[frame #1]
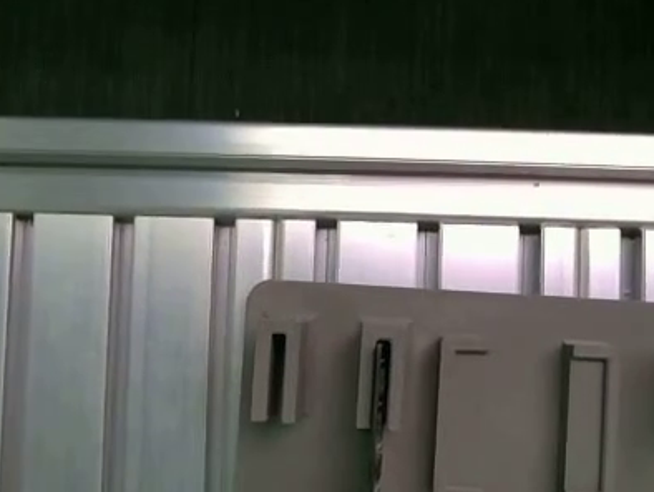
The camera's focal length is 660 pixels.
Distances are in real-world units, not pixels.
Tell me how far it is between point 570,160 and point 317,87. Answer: It comes to 0.877 m.
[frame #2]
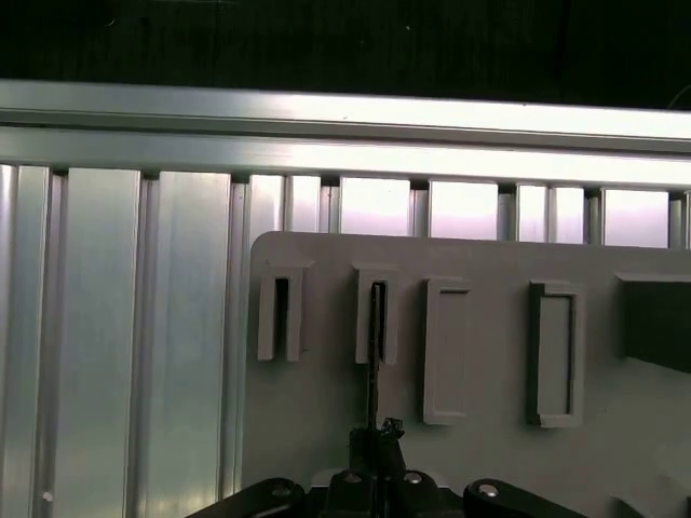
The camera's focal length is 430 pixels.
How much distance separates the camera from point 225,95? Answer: I'd estimate 0.187 m.
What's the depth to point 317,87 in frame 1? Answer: Roughly 1.092 m from the viewpoint.
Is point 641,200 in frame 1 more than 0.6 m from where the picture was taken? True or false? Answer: False
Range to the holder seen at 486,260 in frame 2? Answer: The depth is 0.183 m.
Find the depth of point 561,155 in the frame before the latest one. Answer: It's roughly 0.252 m from the lens.
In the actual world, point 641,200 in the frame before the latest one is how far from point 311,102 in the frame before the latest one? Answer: approx 0.880 m
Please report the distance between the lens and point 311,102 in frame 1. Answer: I'd say 1.090 m.
